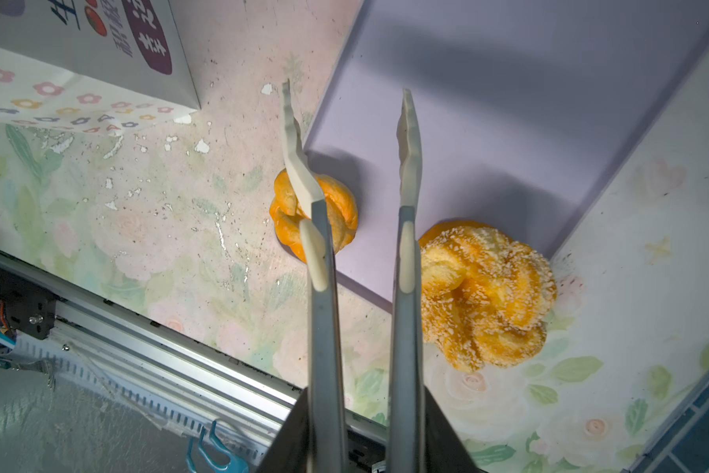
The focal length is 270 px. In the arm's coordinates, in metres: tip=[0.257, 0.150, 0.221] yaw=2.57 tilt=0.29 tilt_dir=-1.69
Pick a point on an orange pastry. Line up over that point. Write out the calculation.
Orange pastry: pixel (487, 281)
Where the gripper would land: (382, 255)
Offset right in the image ≈ 0.083 m
Offset up in the image ≈ 0.004 m
Image right, in the arm's axes = (cos(yaw), sin(yaw)) = (cos(2.57), sin(2.57)) = (-0.841, 0.541)
Image up, in the arm's axes = (-sin(yaw), cos(yaw)) = (-0.541, -0.841)
Move = offset right × image right + offset up × image up = 0.083 × (-0.841, 0.541) + 0.004 × (-0.541, -0.841) = (-0.072, 0.042) m
Goal = tip + move = (0.257, 0.150) + (-0.072, 0.042) = (0.185, 0.192) m
Length of the move = √((-0.072)² + 0.042²) = 0.083 m
Lined up to begin with (within 0.02 m)? 0.083 ≥ 0.02, so no
